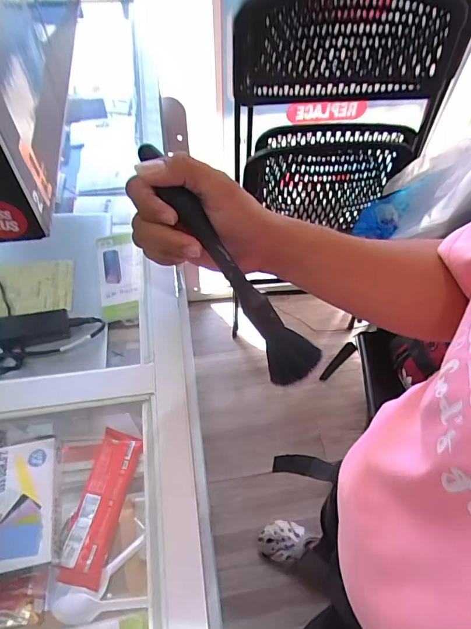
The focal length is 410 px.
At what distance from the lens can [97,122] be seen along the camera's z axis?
0.87m

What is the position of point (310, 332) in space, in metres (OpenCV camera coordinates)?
(0.284, 0.070, 1.538)

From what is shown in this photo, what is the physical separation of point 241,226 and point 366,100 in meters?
0.90

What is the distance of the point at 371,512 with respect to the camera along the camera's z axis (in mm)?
334

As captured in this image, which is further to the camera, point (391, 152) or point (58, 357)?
point (391, 152)

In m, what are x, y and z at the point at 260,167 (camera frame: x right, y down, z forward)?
(0.067, -0.384, 1.063)

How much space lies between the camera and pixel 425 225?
2.877 ft

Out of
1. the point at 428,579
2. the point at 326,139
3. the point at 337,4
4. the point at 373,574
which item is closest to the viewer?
the point at 428,579

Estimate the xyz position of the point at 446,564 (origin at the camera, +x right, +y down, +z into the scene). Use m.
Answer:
(0.125, 0.147, 0.239)

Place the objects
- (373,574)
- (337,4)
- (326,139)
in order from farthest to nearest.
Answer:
(326,139)
(337,4)
(373,574)

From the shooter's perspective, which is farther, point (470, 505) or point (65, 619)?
point (65, 619)

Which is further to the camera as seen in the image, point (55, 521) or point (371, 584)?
point (55, 521)

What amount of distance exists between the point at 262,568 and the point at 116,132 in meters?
1.23

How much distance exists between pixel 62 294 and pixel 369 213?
727mm

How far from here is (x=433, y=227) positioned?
34.47 inches

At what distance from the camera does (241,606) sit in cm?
112.1

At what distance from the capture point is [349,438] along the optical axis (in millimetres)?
1385

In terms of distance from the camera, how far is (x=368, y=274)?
0.38 metres

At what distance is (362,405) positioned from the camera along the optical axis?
1498 mm

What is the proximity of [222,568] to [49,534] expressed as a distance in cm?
85.8

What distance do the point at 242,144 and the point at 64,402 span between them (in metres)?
1.00

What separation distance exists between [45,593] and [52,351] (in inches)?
11.52

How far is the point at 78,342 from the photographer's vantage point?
1.909ft
